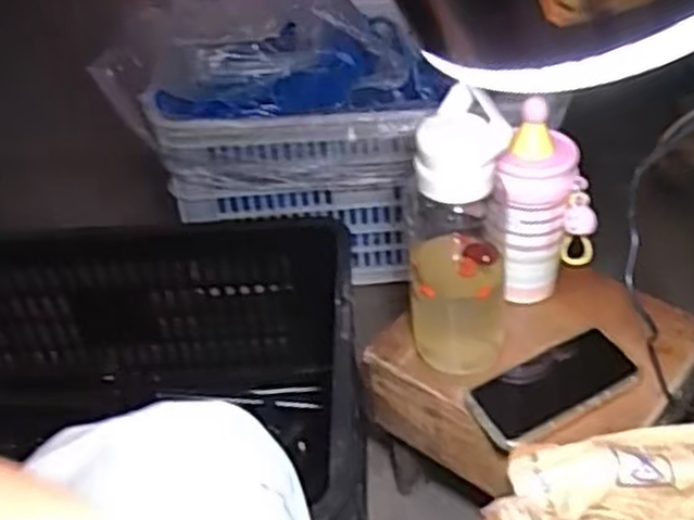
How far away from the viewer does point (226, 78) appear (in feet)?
3.235

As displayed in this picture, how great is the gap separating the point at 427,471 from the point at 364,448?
85 mm

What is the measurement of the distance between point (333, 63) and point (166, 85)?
20.7 cm

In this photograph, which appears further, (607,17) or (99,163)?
(99,163)

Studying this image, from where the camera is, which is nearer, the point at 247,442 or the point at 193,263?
the point at 247,442

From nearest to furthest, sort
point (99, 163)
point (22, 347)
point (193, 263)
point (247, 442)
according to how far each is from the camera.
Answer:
point (247, 442), point (193, 263), point (22, 347), point (99, 163)

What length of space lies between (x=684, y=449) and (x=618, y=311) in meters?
0.243

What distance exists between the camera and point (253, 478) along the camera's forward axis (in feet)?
1.574

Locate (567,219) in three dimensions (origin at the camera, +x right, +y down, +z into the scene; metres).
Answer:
(0.213, -0.039, 0.761)

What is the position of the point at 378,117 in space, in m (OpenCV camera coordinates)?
(0.041, -0.180, 1.018)

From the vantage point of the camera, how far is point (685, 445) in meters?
0.572

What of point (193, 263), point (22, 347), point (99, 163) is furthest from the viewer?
point (99, 163)

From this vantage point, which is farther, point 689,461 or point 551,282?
point 551,282

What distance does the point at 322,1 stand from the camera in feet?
3.421

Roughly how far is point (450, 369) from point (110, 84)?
586 millimetres

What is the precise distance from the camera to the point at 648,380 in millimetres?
740

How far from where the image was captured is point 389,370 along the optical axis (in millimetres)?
805

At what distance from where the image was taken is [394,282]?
1225 mm

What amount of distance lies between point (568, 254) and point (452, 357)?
0.549ft

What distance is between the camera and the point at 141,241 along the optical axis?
84.5 centimetres

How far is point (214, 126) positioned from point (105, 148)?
525 millimetres

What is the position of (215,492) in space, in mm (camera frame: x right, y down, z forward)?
(-68, 124, 456)

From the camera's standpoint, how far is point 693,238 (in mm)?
1297
